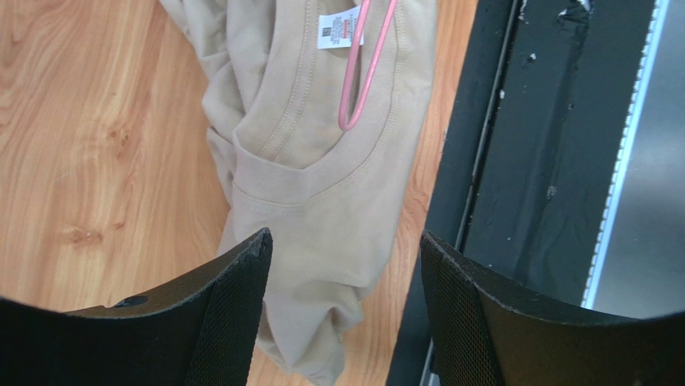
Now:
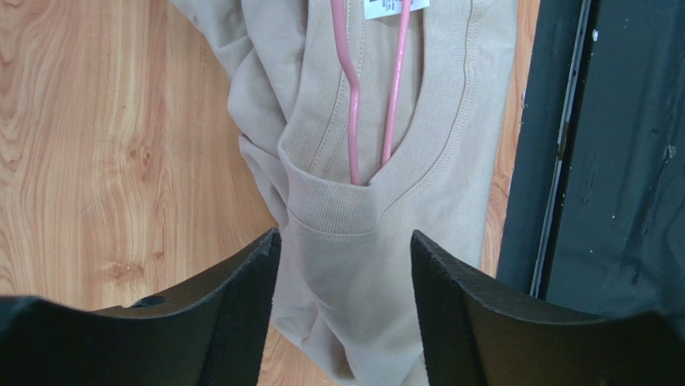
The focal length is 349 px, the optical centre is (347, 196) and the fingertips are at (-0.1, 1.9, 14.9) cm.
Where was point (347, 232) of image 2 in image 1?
[279, 202]
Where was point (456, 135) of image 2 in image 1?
[381, 146]
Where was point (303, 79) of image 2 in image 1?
[263, 85]
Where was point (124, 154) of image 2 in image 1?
[105, 133]
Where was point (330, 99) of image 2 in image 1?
[282, 104]
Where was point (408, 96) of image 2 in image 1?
[345, 110]
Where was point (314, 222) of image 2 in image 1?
[252, 191]
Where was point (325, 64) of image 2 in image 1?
[281, 77]
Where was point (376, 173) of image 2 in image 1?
[312, 164]
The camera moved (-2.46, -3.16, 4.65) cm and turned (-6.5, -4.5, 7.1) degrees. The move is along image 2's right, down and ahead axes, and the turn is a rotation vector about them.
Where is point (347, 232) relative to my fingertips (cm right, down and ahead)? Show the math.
Same point in image 1: (279, 202)
Lens distortion: small
Corrected for the turn = (279, 202) rotated by (6.5, 4.5, -7.1) degrees = (306, 169)
Disparity in y = 169 - 232 = -63 px
Pixels from centre = 169 - 196 = -27 px
Depth = (focal length · move down - pixels from centre · move ahead) / disparity = (349 · (-3.16) - (-27) · 4.65) / (-63) = (-1102.84 - (-125.55)) / (-63) = -977.29 / (-63) = 15.5 cm
Right of the camera = (x - centre x) · depth / focal length = (347 - 347) · 15.5 / 349 = 0.0 cm
Down from the camera = (y - centre y) · depth / focal length = (232 - 196) · 15.5 / 349 = 1.6 cm
Offset = (right, down, depth) - fingertips = (0.0, 1.6, 15.5) - (-0.1, 1.9, 14.9) = (0.1, -0.3, 0.6) cm
If I closed now, would that point be between the fingertips? maybe
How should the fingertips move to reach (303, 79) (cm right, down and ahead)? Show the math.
Same point in image 1: (263, 85)
Lens distortion: small
Corrected for the turn = (263, 85) rotated by (6.5, 4.5, -7.1) degrees = (273, 52)
Disparity in x = 273 - 303 = -30 px
Pixels from centre = 273 - 347 = -74 px
Depth = (focal length · move right - pixels from centre · move ahead) / disparity = (349 · (-2.46) - (-74) · 4.65) / (-30) = (-858.54 - (-344.1)) / (-30) = -514.44 / (-30) = 17.1 cm
Right of the camera = (x - centre x) · depth / focal length = (303 - 347) · 17.1 / 349 = -2.2 cm
Down from the camera = (y - centre y) · depth / focal length = (79 - 196) · 17.1 / 349 = -5.7 cm
Offset = (right, down, depth) - fingertips = (-2.2, -5.7, 17.1) - (-0.1, 1.9, 14.9) = (-2.1, -7.6, 2.2) cm
If I closed now, would that point be between the fingertips? no
